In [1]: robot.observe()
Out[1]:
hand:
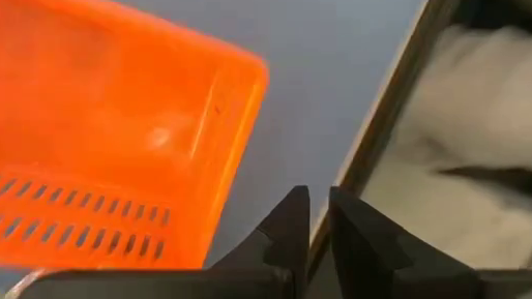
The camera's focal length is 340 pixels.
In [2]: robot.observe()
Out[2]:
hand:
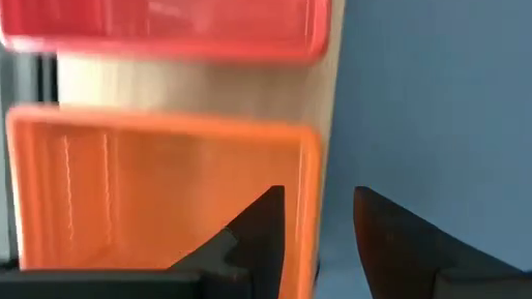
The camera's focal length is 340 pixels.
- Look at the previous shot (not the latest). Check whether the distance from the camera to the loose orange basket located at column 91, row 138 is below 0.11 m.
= No.
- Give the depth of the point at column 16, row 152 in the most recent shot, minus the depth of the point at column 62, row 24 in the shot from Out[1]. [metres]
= 0.032
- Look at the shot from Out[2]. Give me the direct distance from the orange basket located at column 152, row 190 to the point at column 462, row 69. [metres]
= 0.245
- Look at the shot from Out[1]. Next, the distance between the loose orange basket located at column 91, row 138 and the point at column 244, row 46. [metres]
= 0.106
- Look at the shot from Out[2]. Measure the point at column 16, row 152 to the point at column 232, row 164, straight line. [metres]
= 0.129
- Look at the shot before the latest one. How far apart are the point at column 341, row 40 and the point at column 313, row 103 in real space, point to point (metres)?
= 0.047
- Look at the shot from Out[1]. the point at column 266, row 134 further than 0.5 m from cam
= No.
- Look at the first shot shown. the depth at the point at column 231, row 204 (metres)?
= 0.248
